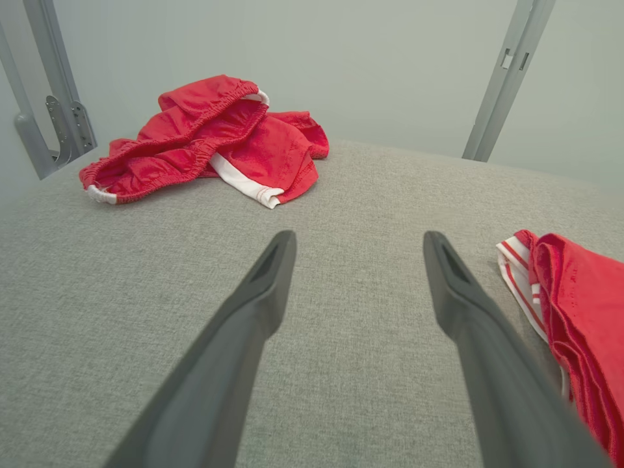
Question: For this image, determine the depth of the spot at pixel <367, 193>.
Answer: Somewhere near 322 millimetres.

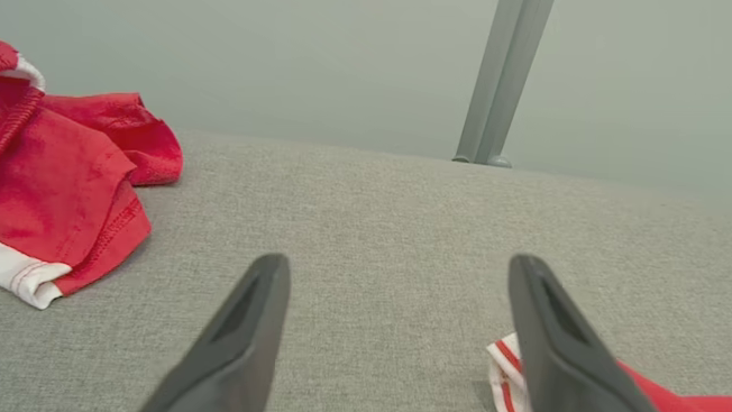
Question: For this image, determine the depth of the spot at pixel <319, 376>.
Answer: Somewhere near 238 millimetres.

